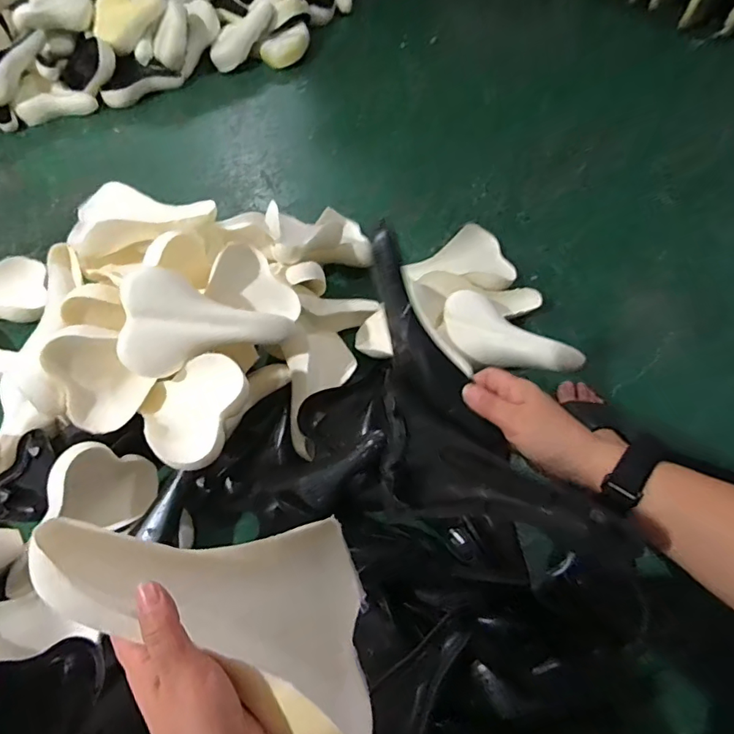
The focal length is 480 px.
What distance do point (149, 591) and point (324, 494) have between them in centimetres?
45.2

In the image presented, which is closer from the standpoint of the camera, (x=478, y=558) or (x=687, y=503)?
(x=687, y=503)

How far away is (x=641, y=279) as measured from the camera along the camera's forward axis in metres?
1.17

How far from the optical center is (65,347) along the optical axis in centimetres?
66.1

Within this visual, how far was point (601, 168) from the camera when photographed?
4.086 feet

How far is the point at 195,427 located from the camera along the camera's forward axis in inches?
25.89

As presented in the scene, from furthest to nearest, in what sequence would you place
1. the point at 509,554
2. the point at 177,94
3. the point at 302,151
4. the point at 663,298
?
the point at 177,94 > the point at 302,151 > the point at 663,298 > the point at 509,554

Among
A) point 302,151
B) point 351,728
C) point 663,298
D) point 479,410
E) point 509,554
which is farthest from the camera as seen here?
point 302,151

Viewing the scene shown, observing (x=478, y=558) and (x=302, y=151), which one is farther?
(x=302, y=151)

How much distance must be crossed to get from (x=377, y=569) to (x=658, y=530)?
1.362 feet

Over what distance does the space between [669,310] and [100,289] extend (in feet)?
3.78

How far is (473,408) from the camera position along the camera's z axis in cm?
46.5

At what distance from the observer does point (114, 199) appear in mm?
852

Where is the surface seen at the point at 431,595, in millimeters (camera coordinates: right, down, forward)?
(86, 322, 697)

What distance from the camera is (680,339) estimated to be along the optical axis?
111.0 centimetres

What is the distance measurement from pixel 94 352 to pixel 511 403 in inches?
23.05

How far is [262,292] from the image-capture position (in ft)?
2.65

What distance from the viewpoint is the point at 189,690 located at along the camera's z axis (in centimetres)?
26.3

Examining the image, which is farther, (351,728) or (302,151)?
(302,151)

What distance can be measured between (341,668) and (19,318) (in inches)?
39.62

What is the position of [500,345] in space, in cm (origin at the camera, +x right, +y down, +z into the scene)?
(23.0, -3.9, 88.1)

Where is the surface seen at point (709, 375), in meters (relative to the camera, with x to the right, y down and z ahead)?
(0.710, 0.017, 1.088)

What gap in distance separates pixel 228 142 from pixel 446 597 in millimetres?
1273
